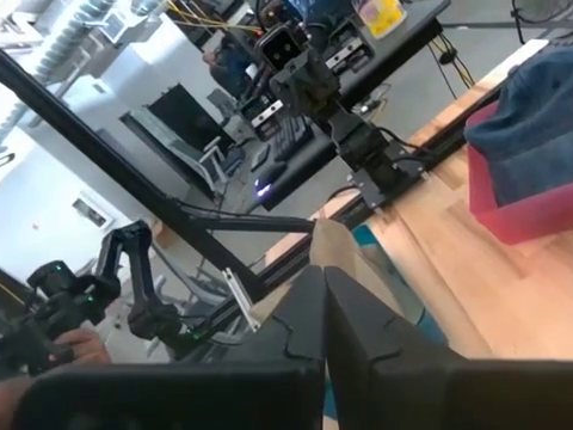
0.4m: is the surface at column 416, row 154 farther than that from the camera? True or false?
true
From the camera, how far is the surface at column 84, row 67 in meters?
Looking through the camera, the surface at column 84, row 67 is about 4.45m away.
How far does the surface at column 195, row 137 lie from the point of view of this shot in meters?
The distance between the camera and the surface at column 195, row 137 comes out to 4.97m.
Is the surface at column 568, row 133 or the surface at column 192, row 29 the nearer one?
In this photo, of the surface at column 568, row 133 and the surface at column 192, row 29, the one closer to the camera is the surface at column 568, row 133.
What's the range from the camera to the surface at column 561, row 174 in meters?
Looking through the camera, the surface at column 561, row 174 is about 0.43m away.
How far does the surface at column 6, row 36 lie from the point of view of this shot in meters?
The distance between the camera and the surface at column 6, row 36 comes out to 3.75m.
